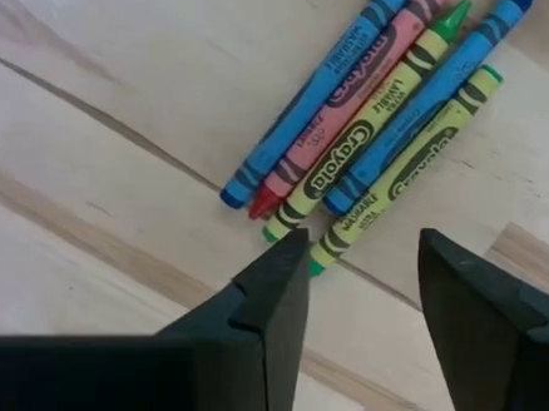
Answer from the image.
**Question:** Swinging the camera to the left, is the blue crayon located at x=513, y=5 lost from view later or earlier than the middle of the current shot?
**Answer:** Earlier

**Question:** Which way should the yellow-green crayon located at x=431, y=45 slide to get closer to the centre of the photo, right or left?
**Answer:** Left

